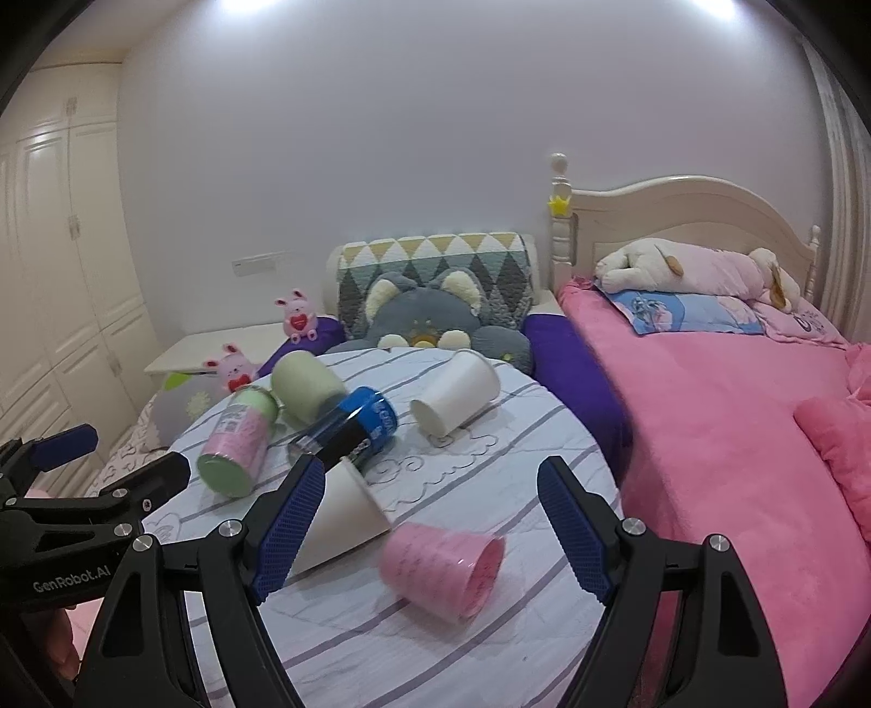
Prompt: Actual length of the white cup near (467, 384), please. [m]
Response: approximately 0.102 meters

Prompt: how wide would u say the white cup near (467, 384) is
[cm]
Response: approximately 5.6 centimeters

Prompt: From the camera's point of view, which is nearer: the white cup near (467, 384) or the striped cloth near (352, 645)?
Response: the striped cloth

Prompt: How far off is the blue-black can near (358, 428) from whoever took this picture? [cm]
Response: approximately 30.6 centimeters

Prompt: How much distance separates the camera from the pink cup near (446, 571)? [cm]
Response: approximately 17.1 centimeters

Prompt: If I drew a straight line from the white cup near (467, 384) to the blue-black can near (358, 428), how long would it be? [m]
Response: approximately 0.120 meters

